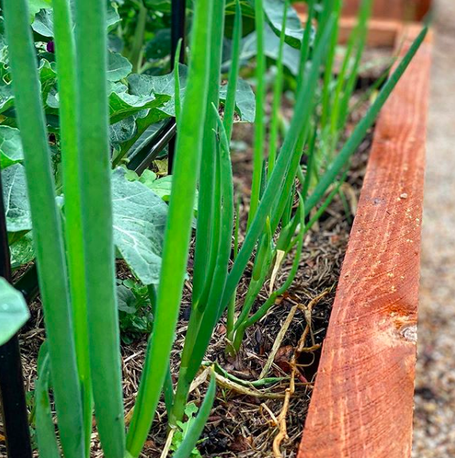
camera distance: the spot at pixel (x=97, y=124) less than the broad green leaf at (x=168, y=89)?
yes
camera distance: the spot at pixel (x=349, y=284) less than the spot at pixel (x=98, y=331)?
no
What's the depth to the spot at pixel (x=90, y=291)?
0.603 m
